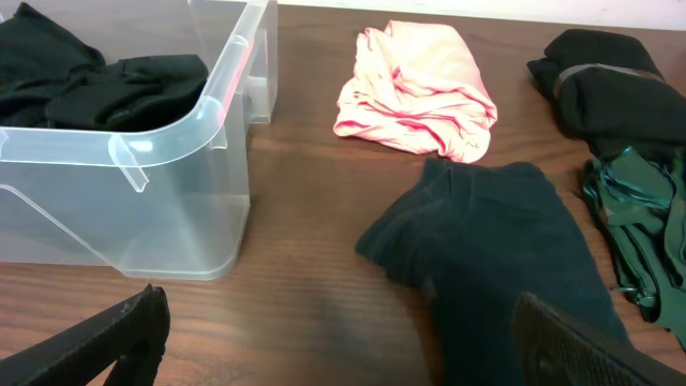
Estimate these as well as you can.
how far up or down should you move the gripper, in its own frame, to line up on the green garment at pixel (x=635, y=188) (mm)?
31 mm down
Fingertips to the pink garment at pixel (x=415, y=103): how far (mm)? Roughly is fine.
265 mm
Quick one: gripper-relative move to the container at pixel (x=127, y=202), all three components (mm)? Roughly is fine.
98 mm to the left, 1 mm up, 69 mm forward
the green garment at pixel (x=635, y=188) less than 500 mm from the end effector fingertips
yes
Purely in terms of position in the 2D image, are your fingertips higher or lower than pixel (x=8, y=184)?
lower
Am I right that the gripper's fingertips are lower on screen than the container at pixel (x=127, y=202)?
yes
